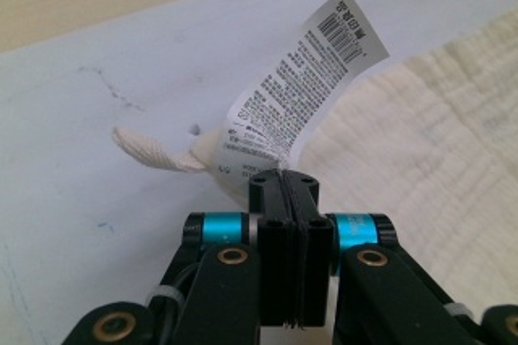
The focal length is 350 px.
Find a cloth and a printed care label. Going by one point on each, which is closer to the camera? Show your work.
Cloth: at (447, 148), depth: about 17.2 cm
Printed care label: at (277, 110), depth: about 13.8 cm
Depths: 13.8 < 17.2
Closer: printed care label
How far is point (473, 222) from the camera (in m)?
0.152
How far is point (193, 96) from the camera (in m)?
0.172
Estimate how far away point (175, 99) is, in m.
0.170
